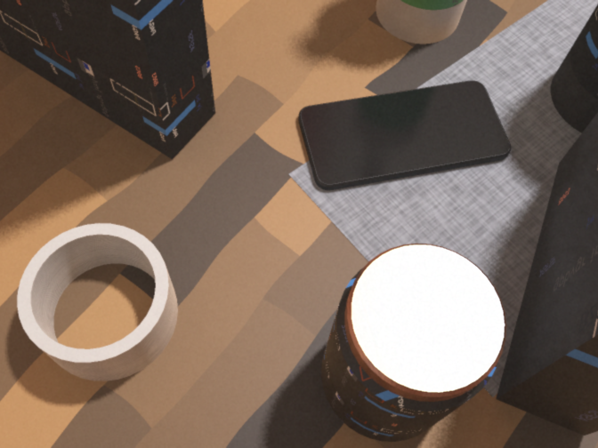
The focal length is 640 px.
Q: distance the phone near (401, 134) and the jar near (411, 341)
In centimetres, please. Answer in JSON.
A: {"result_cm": 23.8}
Q: what is distance of the phone near (401, 134) to the camera
In centimetres, please. Answer in JSON.
A: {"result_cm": 51.0}
Q: The jar near (411, 341) further away than the point at (308, 138)? Answer in JSON.
A: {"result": false}
Q: Which one is more distant from the lens: the point at (125, 45) or the point at (477, 360)? Answer in JSON.
A: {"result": "point at (125, 45)"}
Q: depth check: the point at (333, 301) vs the point at (559, 318), which is farther
Answer in JSON.
A: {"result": "point at (333, 301)"}
Q: depth from camera for the point at (455, 255)
In centimetres, please. Answer in JSON.
A: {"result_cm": 33.2}
